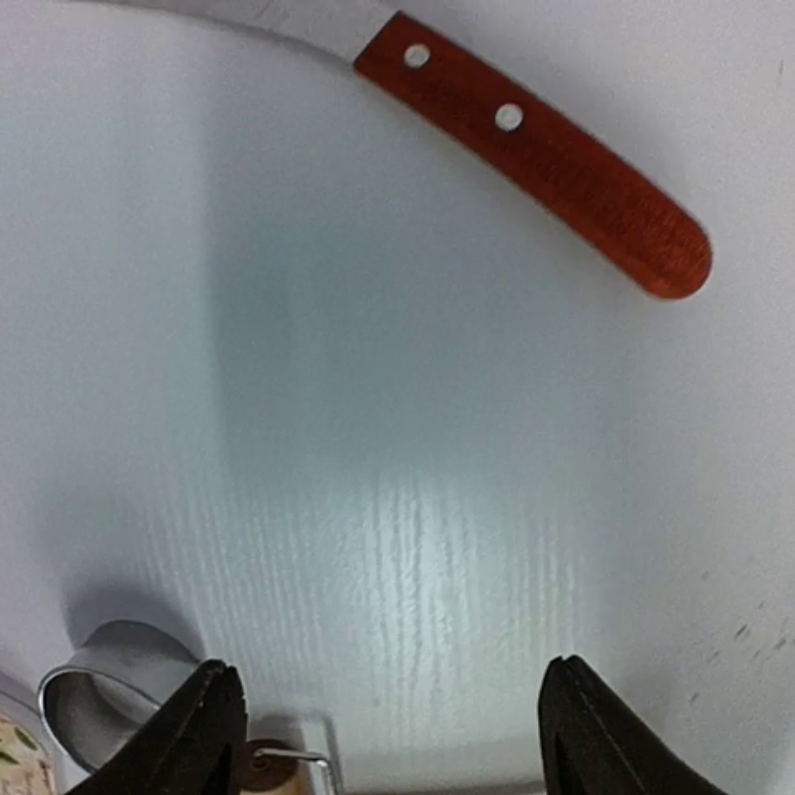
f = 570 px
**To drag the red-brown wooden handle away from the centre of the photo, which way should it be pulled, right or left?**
right

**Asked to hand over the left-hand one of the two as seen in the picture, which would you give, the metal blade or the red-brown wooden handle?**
the metal blade

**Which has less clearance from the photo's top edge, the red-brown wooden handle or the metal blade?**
the metal blade

